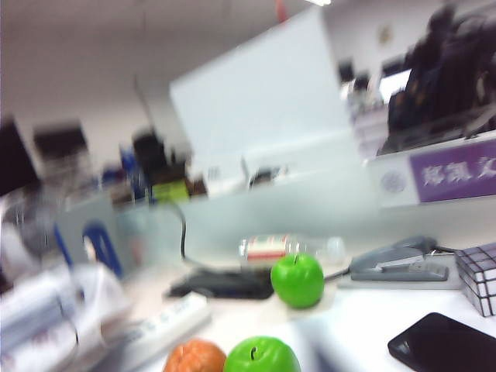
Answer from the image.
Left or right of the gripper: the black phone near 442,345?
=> right
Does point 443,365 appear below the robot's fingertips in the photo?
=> yes
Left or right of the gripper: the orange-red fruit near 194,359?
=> left
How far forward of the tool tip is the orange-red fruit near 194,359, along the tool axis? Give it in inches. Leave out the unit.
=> 6.4
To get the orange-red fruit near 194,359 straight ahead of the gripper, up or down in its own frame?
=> down
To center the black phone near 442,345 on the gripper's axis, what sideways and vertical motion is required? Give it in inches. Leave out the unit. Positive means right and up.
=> [7.9, -9.9]
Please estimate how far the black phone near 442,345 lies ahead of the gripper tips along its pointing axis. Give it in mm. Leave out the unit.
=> 167
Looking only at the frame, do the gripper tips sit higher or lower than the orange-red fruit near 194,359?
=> higher
